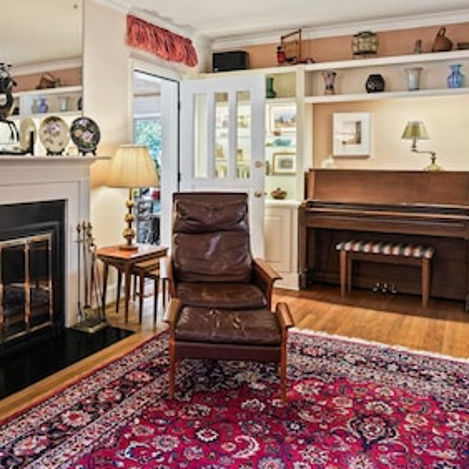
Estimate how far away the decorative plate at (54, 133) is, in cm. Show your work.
Edges: (53, 115), (53, 155)
Actual span ≈ 28.9 cm
Span in pixels = 155 − 115 = 40 px
Focal length ≈ 540 px
Distance from the camera = focal length × actual span ÷ span in pixels = 540 × 28.9 ÷ 40 = 390.1 cm
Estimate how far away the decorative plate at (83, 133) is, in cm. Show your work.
Edges: (85, 116), (85, 155)
Actual span ≈ 30.0 cm
Span in pixels = 155 − 116 = 39 px
Distance from the camera = focal length × actual span ÷ span in pixels = 540 × 30.0 ÷ 39 = 415.4 cm
